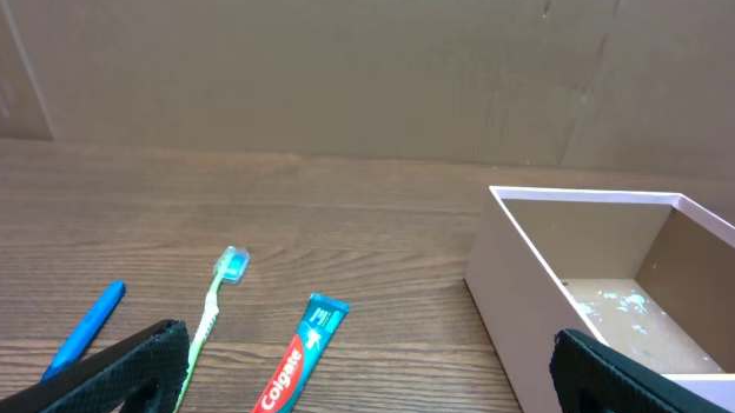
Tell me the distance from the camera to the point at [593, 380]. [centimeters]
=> 7.9 cm
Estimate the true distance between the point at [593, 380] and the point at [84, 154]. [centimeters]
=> 66.9 cm
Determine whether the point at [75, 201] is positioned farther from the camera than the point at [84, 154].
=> nope
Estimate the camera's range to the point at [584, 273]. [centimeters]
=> 38.4 cm
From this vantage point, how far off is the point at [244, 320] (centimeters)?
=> 31.1 cm
